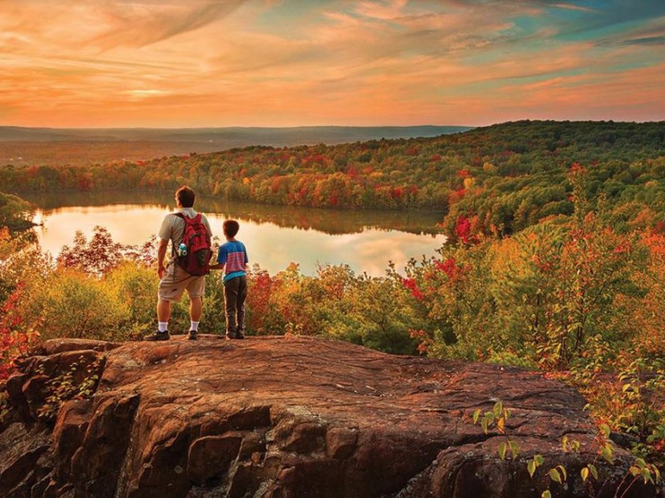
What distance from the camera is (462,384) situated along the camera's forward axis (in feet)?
25.0

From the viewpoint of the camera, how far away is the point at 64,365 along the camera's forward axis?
910 cm

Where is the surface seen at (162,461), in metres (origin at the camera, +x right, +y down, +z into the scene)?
(-1.95, 2.45, 6.61)

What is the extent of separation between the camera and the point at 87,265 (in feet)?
134

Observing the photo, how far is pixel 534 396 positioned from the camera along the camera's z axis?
7273 millimetres

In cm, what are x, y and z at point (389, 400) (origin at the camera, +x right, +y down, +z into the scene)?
(69, 184, 701)

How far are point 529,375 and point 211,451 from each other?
4422 mm

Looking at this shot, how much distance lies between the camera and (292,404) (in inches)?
257

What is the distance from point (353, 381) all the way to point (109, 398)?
3.25 meters

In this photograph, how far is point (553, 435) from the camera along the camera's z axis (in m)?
5.92

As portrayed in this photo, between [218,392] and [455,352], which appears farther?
[455,352]

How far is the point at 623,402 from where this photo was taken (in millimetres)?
6509

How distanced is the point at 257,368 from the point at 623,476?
4.46m

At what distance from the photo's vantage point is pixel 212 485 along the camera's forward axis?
21.2ft

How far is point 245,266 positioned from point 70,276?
1865 cm

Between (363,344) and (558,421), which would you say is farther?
(363,344)

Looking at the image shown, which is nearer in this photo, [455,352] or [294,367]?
[294,367]

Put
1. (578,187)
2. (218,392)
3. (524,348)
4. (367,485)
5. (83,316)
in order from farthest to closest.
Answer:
(83,316) → (524,348) → (578,187) → (218,392) → (367,485)

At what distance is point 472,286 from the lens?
20703 millimetres

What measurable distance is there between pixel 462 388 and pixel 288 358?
2.46m

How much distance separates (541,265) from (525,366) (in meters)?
4.65

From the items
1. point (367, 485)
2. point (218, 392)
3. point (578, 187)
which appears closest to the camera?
point (367, 485)

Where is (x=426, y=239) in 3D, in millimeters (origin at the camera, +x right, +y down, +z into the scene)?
(12782, -1303, 79119)
